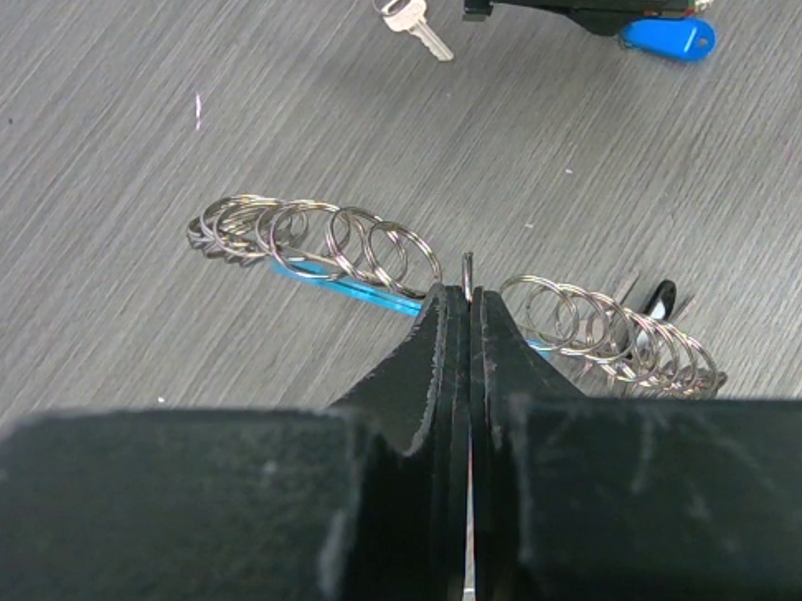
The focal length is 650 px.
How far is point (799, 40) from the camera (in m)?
0.330
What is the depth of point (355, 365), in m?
0.320
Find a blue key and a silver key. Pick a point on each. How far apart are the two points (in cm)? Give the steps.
Blue key: pixel (670, 38), depth ≈ 32.4 cm
Silver key: pixel (411, 22), depth ≈ 36.2 cm
Gap across the image ≈ 13.5 cm
Depth gap = 36.2 - 32.4 = 3.8 cm
Total distance = √(gap across the image² + depth gap²) = √(13.5² + 3.8²) = 14.0 cm
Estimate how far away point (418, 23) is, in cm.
36.2
